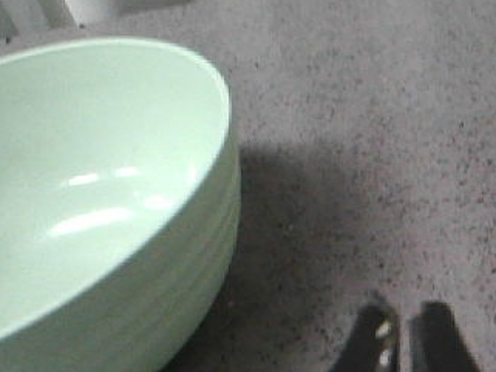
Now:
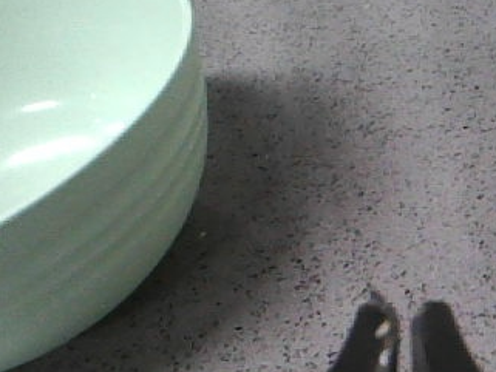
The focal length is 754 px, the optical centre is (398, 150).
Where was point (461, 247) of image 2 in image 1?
[476, 321]
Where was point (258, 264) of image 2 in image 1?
[284, 335]
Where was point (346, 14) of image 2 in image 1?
[366, 87]
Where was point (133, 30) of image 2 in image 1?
[170, 110]
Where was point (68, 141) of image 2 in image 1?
[104, 211]
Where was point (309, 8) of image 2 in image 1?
[330, 80]
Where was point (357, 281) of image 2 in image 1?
hidden
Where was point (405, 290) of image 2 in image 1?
hidden
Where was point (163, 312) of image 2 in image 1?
out of view
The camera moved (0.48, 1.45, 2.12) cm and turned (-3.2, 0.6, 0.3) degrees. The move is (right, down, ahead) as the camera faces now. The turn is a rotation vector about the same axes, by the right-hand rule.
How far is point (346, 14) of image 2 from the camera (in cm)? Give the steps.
Same point in image 1: (366, 87)
Lens distortion: small
Corrected for the turn = (366, 87) rotated by (3.2, -0.6, -0.3) degrees = (357, 44)
Shift in y = 44 - 14 = 30 px
Pixels from centre = 44 - 150 = -106 px
Depth = (focal length * move down - pixels from centre * move ahead) / shift = (754 * 1.45 - (-106) * 2.12) / 30 = (1093.3 - (-224.72)) / 30 = 1318.02 / 30 = 43.9 cm
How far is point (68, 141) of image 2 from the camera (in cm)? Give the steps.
Same point in image 1: (104, 211)
Lens distortion: small
Corrected for the turn = (104, 211) rotated by (3.2, -0.6, -0.3) degrees = (96, 170)
Shift in y = 170 - 141 = 29 px
Pixels from centre = 170 - 150 = 20 px
Depth = (focal length * move down - pixels from centre * move ahead) / shift = (754 * 1.45 - 20 * 2.12) / 29 = (1093.3 - 42.4) / 29 = 1050.9 / 29 = 36.2 cm
